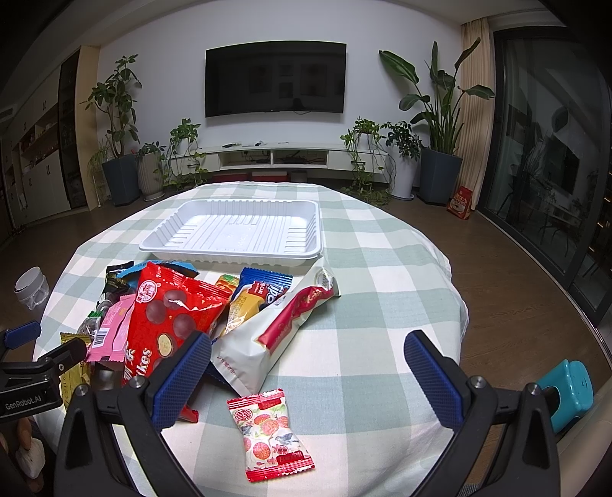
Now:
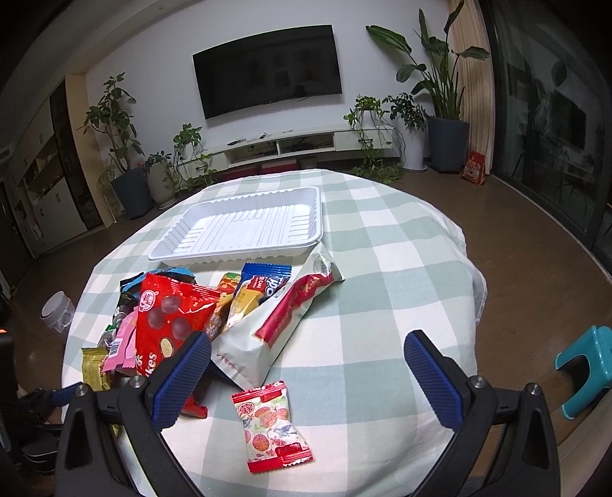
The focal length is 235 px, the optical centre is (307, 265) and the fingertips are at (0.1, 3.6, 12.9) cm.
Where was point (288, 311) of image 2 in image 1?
[290, 319]
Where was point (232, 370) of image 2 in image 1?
[231, 375]
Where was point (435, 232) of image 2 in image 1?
[427, 260]
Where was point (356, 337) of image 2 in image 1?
[353, 351]
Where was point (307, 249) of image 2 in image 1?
[304, 262]
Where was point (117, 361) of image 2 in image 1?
[102, 353]
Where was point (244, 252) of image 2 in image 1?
[241, 256]
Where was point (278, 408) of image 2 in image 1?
[279, 415]
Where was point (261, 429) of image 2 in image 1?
[262, 436]
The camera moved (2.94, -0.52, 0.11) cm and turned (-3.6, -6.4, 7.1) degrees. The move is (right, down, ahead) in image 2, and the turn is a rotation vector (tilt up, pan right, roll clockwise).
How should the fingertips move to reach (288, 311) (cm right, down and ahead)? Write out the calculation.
In image 1: (290, 319)
Lens distortion: small
Corrected for the turn = (290, 319) rotated by (3.6, 6.4, -7.1) degrees = (322, 304)
Disparity in x = 322 − 288 = 34 px
Pixels from centre = 322 − 307 = 15 px
Depth = (focal length × move right − pixels from centre × move ahead) / disparity = (235 × 2.94 − 15 × 0.11) / 34 = (690.9 − 1.65) / 34 = 689.25 / 34 = 20.3 cm
Right of the camera = (x − centre x) × depth / focal length = (288 − 307) × 20.3 / 235 = -1.6 cm
Down from the camera = (y − centre y) × depth / focal length = (311 − 265) × 20.3 / 235 = 4.0 cm
From the fingertips = (right, down, depth) − fingertips = (-1.6, 4.0, 20.3) − (0.1, 3.6, 12.9) = (-1.7, 0.4, 7.4) cm
Between the fingers? no
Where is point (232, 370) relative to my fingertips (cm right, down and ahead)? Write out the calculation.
In image 1: (231, 375)
Lens distortion: large, but it has little effect on this depth
Corrected for the turn = (231, 375) rotated by (3.6, 6.4, -7.1) degrees = (273, 361)
Disparity in x = 273 − 232 = 41 px
Pixels from centre = 273 − 307 = -34 px
Depth = (focal length × move right − pixels from centre × move ahead) / disparity = (235 × 2.94 − (-34) × 0.11) / 41 = (690.9 − (-3.74)) / 41 = 694.64 / 41 = 16.9 cm
Right of the camera ≈ -6.0 cm
Down from the camera ≈ 8.5 cm
From the fingertips = (right, down, depth) − fingertips = (-6.0, 8.5, 16.9) − (0.1, 3.6, 12.9) = (-6.1, 4.9, 4.0) cm
Between the fingers? no
